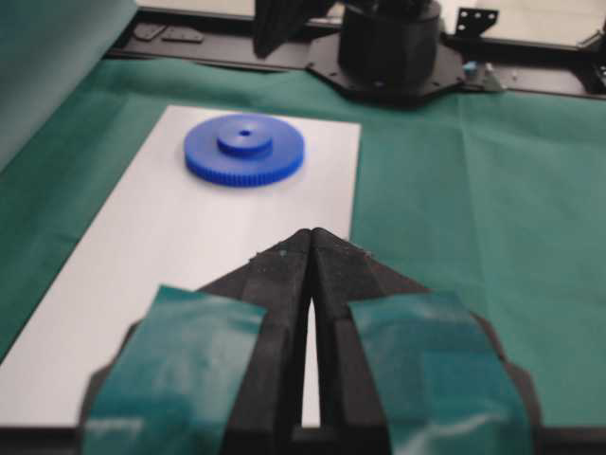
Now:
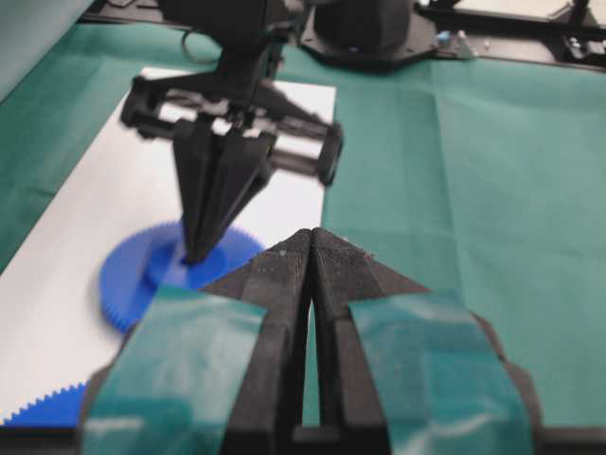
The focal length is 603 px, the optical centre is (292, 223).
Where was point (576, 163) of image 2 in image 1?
out of view
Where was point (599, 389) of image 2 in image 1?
out of view
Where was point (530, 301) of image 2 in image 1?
[563, 356]
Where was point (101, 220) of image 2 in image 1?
[123, 267]
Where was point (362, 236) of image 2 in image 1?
hidden
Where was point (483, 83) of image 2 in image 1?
[511, 118]
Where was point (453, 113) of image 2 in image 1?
[480, 150]
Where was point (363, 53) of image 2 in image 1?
[388, 88]
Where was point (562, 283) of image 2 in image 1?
[597, 336]
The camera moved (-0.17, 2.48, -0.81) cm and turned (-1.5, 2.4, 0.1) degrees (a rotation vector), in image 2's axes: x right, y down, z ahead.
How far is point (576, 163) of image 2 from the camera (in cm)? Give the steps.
Match in image 1: out of view, so can't triangulate
Estimated depth ≈ 61.0 cm
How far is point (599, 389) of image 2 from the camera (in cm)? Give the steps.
Match in image 1: out of view, so can't triangulate
Estimated depth ≈ 38.8 cm
